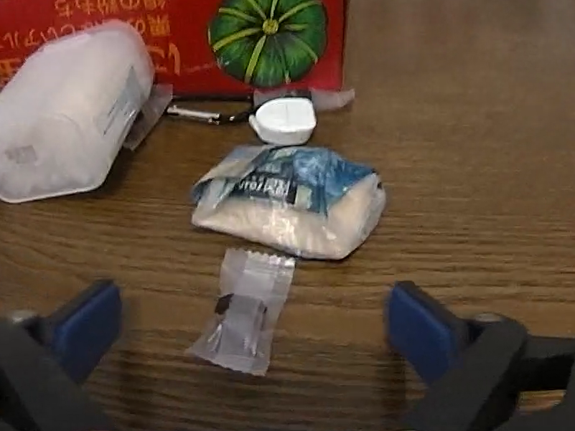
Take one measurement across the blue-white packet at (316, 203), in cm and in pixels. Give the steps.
Physical size: about 6.7 cm
Endpoints: (208, 172), (378, 222)
Apparent size = sqrt((378 - 208)^2 + (222 - 172)^2) = 177 px
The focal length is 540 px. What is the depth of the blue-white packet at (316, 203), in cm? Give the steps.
Depth = focal length * physical size / apparent size = 540 * 6.7 / 177 = 20.4 cm
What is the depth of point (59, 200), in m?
0.23
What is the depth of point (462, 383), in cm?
7.0
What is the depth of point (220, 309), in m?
0.17
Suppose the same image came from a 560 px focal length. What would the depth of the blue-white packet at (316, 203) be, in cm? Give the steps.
Depth = focal length * physical size / apparent size = 560 * 6.7 / 177 = 21.2 cm
